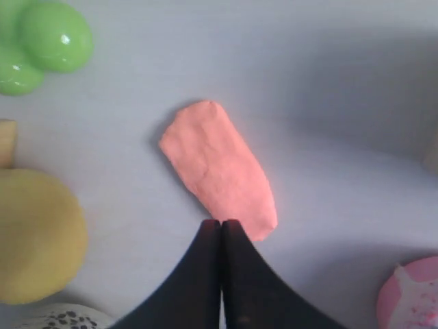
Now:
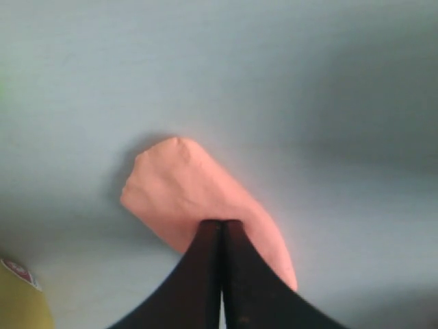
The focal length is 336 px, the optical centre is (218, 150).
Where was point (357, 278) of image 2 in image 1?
[321, 229]
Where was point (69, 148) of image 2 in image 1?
[131, 102]
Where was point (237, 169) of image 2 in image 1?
[244, 131]
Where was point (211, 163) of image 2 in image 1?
[227, 121]
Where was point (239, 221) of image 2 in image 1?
moved
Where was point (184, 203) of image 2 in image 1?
[205, 148]
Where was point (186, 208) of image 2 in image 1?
[205, 152]
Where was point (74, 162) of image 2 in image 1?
[131, 113]
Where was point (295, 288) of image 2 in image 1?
[275, 230]
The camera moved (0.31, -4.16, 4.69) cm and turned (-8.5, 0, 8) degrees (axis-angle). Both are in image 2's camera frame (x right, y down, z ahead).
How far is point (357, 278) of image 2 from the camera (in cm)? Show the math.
Match in image 1: (321, 229)
Lens distortion: small
Corrected for the turn = (321, 229) rotated by (8.5, 0, -8) degrees = (325, 163)
Shift in y = 163 - 278 = -115 px
Pixels from centre = 163 - 150 = 13 px
Depth = (focal length * move down - pixels from centre * move ahead) / shift = (336 * (-4.16) - 13 * 4.69) / (-115) = (-1397.76 - 60.97) / (-115) = -1458.73 / (-115) = 12.7 cm
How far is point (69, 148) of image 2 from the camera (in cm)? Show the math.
Match in image 1: (131, 102)
Lens distortion: small
Corrected for the turn = (131, 102) rotated by (8.5, 0, -8) degrees = (119, 63)
Shift in y = 63 - 148 = -85 px
Pixels from centre = 63 - 150 = -87 px
Depth = (focal length * move down - pixels from centre * move ahead) / shift = (336 * (-4.16) - (-87) * 4.69) / (-85) = (-1397.76 - (-408.03)) / (-85) = -989.73 / (-85) = 11.6 cm
